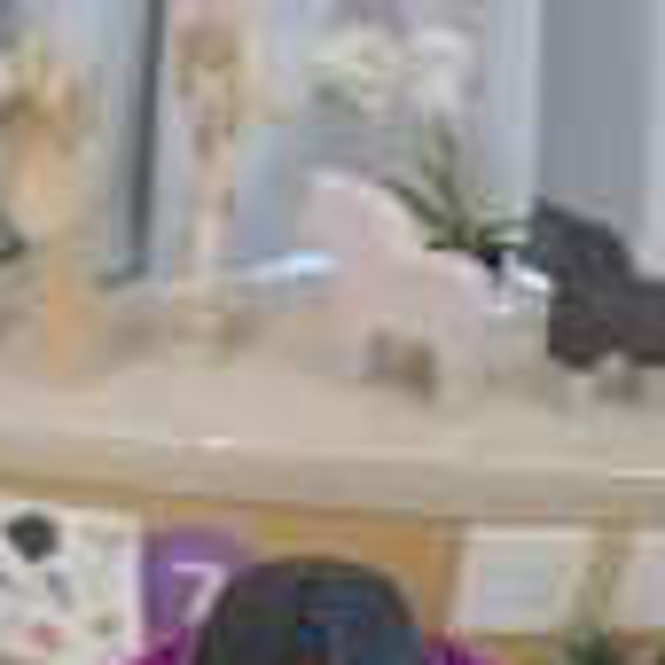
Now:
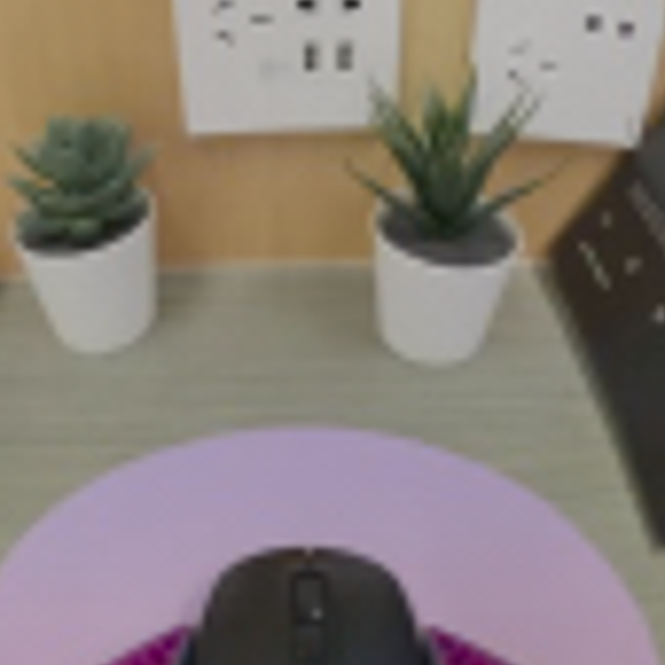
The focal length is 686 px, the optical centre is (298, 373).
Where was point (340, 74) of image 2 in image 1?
[544, 606]
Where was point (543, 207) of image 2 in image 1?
[639, 660]
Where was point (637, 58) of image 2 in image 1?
out of view
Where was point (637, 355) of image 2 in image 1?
out of view
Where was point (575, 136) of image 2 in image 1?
out of view
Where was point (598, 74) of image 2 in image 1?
out of view
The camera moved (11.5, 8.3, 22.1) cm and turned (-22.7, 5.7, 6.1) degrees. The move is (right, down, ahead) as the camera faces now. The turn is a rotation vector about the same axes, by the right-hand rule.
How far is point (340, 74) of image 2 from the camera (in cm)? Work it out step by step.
Same point in image 1: (544, 606)
Lens distortion: too large to triangulate
Depth ≈ 26.1 cm
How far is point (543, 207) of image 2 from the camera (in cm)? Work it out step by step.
Same point in image 1: (639, 660)
Lens distortion: too large to triangulate
Depth ≈ 31.8 cm
